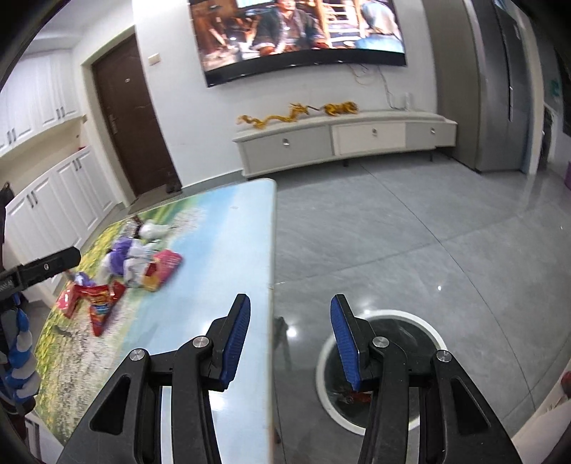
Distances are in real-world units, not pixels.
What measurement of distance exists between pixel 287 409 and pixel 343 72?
6.431ft

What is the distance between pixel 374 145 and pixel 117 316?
1665 mm

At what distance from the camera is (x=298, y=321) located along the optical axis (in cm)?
70.5

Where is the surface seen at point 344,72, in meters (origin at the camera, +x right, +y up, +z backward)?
(0.410, 1.301, -1.264)

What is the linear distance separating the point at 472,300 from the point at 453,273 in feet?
0.48

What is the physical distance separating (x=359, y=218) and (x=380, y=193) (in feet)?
0.97

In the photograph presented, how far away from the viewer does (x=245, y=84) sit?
1.26 meters

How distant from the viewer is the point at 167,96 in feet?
3.94

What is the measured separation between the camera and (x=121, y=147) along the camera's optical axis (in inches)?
72.86

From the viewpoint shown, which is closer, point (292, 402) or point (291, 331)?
point (292, 402)

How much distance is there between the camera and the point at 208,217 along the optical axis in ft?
1.30

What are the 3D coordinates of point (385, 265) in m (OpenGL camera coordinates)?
(0.377, -0.086, -0.814)

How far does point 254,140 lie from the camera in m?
1.29

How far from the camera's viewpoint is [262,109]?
1.41 metres

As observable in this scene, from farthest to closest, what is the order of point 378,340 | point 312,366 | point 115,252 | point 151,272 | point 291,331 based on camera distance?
point 291,331 → point 312,366 → point 115,252 → point 151,272 → point 378,340

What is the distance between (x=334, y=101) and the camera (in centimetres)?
141.5

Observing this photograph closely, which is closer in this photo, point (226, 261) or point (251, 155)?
point (226, 261)
